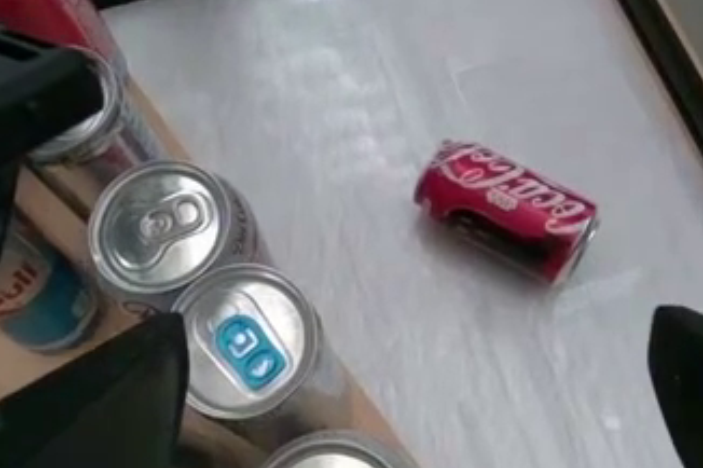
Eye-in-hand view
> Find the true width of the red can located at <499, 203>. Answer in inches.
2.3 inches
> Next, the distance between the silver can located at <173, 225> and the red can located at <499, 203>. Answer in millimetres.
271 millimetres
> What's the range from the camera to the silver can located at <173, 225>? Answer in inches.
10.2 inches
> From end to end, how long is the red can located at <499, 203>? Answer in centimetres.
11.9 centimetres
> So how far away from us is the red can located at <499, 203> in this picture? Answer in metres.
0.473 metres
